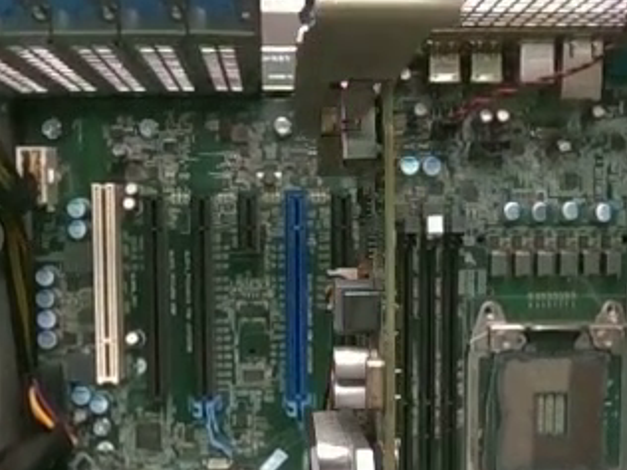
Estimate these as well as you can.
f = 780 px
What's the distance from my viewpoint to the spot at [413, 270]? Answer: Roughly 346mm from the viewpoint.
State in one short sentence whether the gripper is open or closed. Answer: No gripper can be clearly made out in the photo, so I can't tell whether it is open or closed.
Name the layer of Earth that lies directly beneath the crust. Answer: The mantle
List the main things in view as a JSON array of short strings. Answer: ["green circuit board", "blue expansion slot", "white expansion slot", "black expansion slots", "black memory slots", "CPU socket", "capacitors", "slot covers", "metal vent grille", "cables"]
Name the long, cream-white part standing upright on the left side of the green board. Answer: An expansion slot
